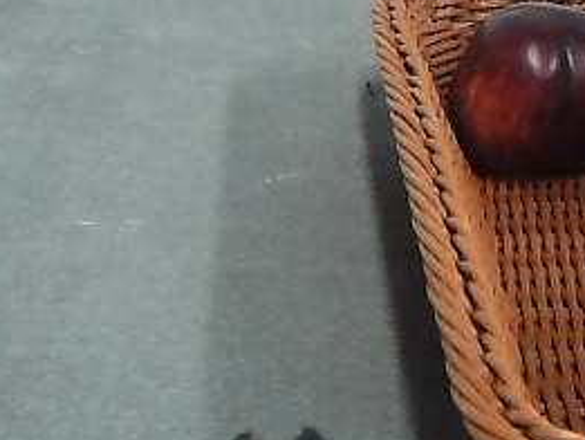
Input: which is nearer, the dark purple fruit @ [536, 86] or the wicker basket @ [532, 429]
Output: the wicker basket
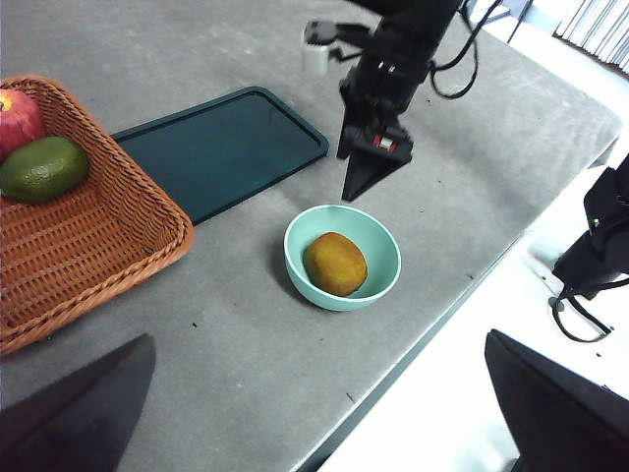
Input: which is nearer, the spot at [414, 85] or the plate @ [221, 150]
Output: the spot at [414, 85]
